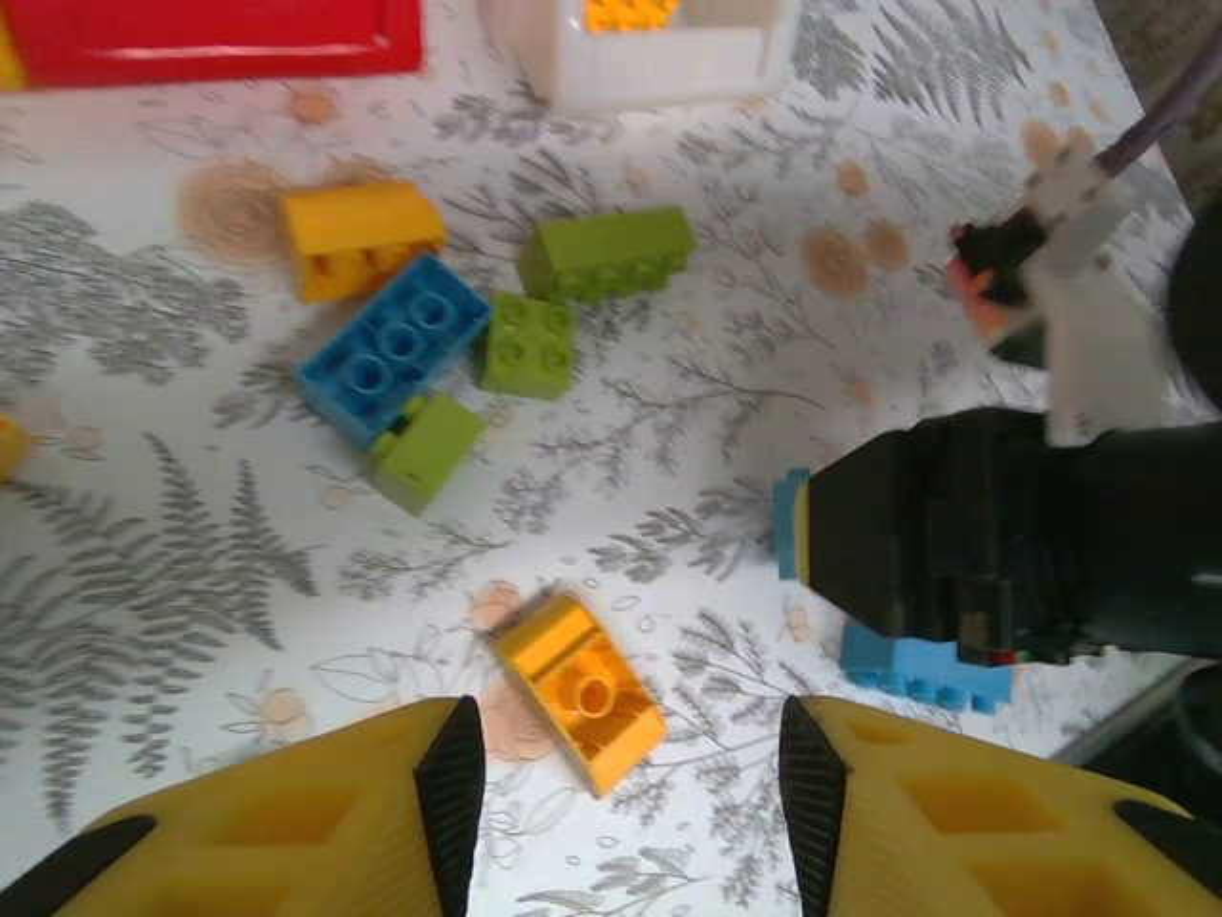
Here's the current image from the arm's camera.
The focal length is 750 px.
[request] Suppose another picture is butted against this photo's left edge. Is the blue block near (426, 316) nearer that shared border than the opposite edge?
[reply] yes
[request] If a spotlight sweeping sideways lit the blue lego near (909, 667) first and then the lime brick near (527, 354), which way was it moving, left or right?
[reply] left
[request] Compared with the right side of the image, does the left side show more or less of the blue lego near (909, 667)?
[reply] less
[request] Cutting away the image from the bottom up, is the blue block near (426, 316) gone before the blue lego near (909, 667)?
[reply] no
